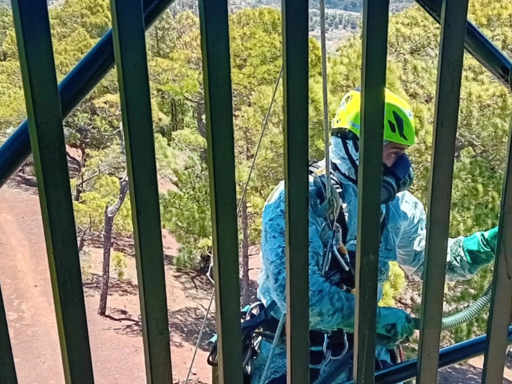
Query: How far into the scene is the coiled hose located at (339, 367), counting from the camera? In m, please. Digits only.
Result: 3.146
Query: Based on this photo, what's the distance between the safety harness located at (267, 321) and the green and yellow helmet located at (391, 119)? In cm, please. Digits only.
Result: 76.6
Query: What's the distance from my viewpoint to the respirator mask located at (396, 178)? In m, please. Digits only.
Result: 3.043
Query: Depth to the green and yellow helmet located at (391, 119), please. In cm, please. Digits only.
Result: 310.3
